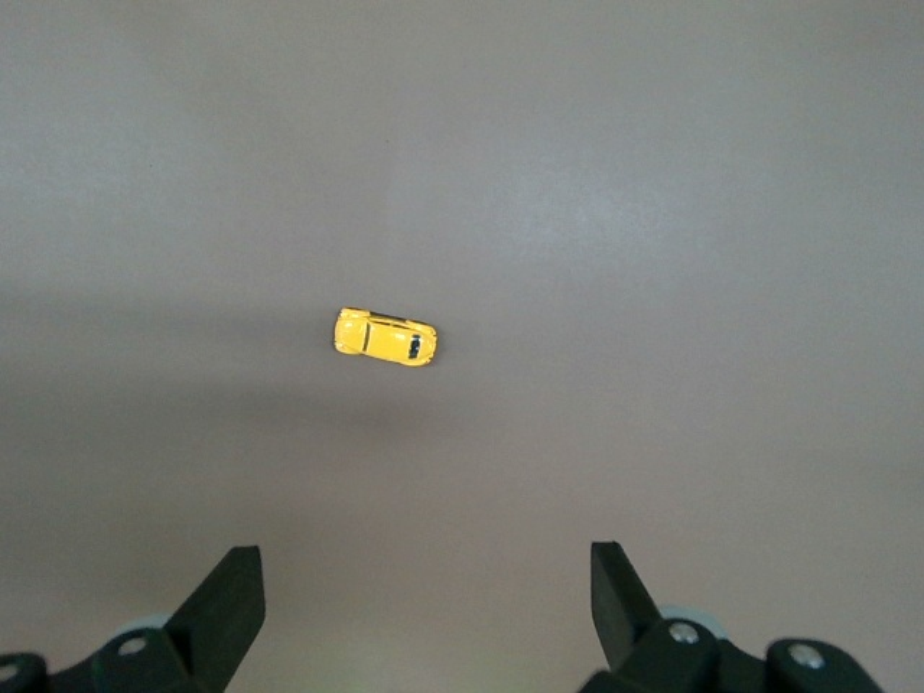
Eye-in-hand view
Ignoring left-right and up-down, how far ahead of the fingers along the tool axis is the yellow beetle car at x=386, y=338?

Roughly 0.399 meters.

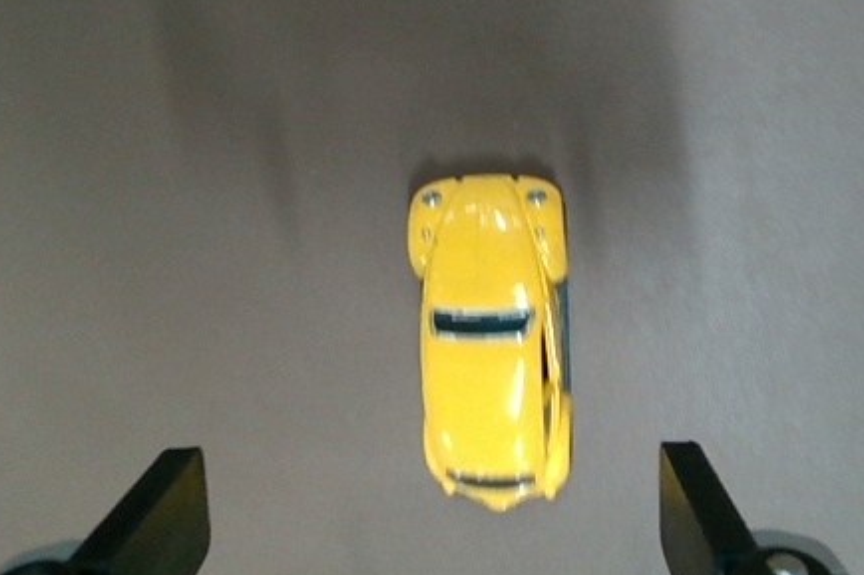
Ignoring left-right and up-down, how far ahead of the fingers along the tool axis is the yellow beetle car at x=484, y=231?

Roughly 0.046 meters.

